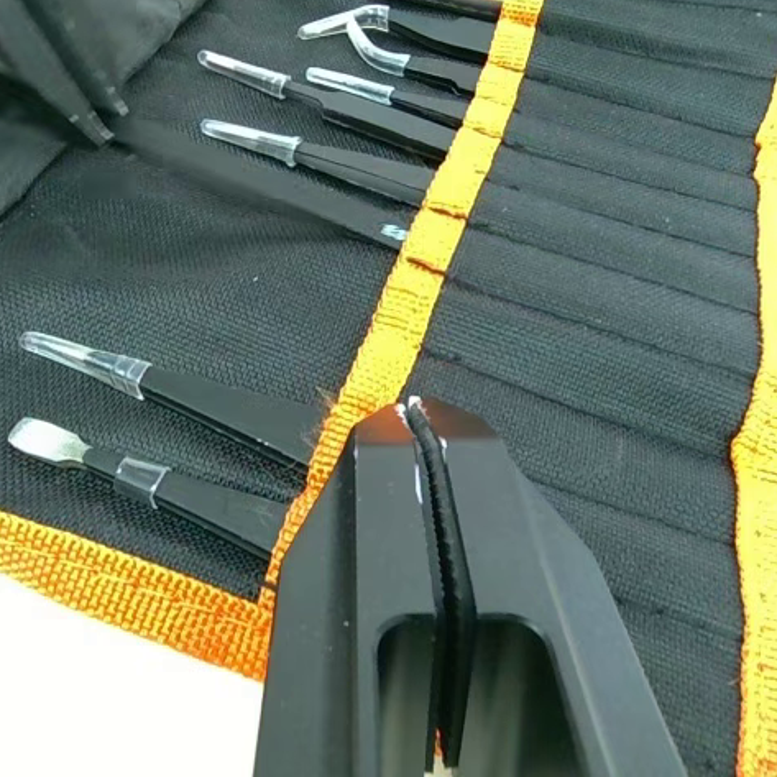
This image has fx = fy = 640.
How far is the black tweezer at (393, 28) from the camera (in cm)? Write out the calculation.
True size ≈ 4.7 cm
Opposite edges: (323, 19), (490, 42)
Apparent size = √((490 − 323)² + (42 − 19)²) = 169 px
Distance from the camera = focal length × true size / apparent size = 640 × 4.7 / 169 = 17.8 cm
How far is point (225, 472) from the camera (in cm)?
11.1
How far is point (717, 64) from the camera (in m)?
0.16
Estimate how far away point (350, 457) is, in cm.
7.7
